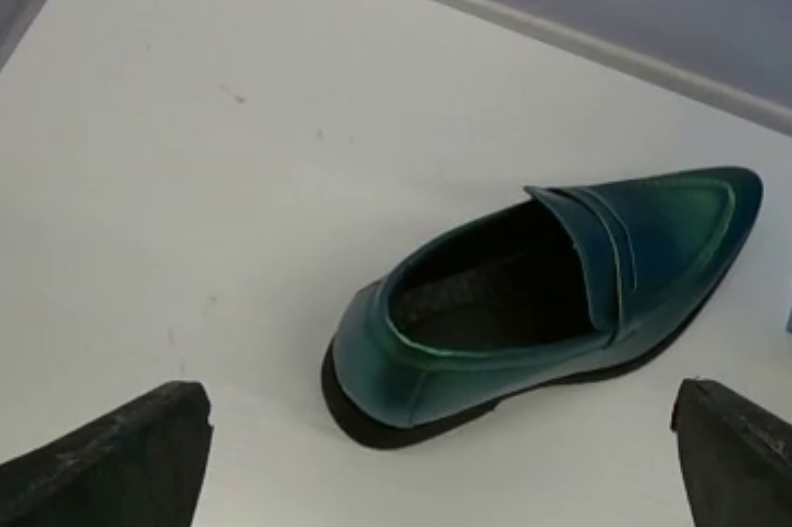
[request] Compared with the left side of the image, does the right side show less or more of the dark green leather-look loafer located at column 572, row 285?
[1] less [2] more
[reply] 2
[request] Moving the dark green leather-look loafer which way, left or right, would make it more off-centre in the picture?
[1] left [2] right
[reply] 2
